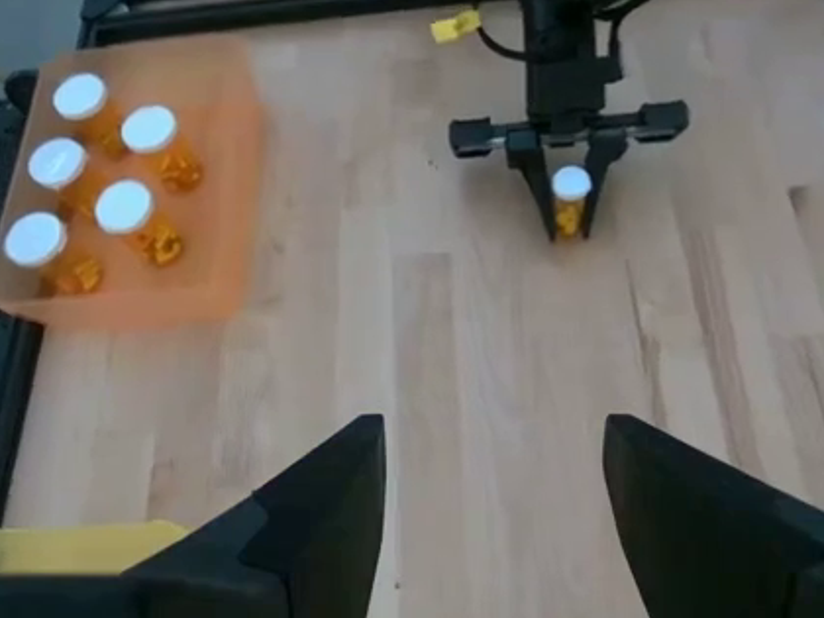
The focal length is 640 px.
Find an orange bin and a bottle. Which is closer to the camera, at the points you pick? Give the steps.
Orange bin: at (185, 73), depth ~ 57.9 cm
Bottle: at (128, 218), depth ~ 48.6 cm
Compare the depths: 48.6 < 57.9
Answer: bottle
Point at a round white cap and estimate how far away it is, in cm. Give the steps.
Location: (36, 238)
Edges: (13, 262), (57, 218)
Size in pixels = sqrt((57 - 13)**2 + (262 - 218)**2) = 62 px
True size ~ 4.7 cm
Distance = focal length * true size / size in pixels = 640 * 4.7 / 62 = 48.5 cm
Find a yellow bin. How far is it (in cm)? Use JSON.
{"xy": [93, 548], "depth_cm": 40.8}
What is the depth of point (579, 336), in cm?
48.7
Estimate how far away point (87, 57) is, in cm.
56.1
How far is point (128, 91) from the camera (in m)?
0.580
